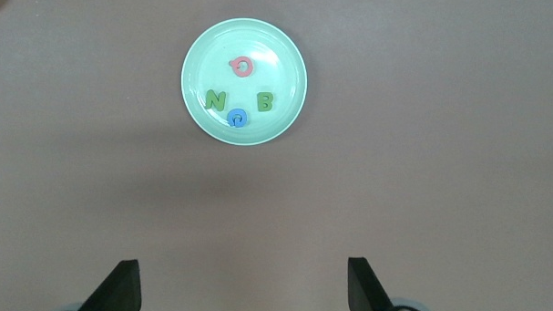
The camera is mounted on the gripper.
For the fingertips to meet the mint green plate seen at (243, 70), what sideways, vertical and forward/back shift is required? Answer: Left 0.023 m, then up 0.118 m, then forward 0.425 m
